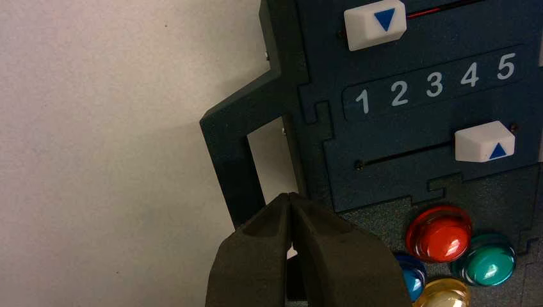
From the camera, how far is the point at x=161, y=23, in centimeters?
around 17.6 centimeters
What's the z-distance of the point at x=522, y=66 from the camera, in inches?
around 4.3 inches
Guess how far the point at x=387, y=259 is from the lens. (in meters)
around 0.072 meters
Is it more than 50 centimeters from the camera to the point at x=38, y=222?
no
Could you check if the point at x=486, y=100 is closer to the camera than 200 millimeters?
yes
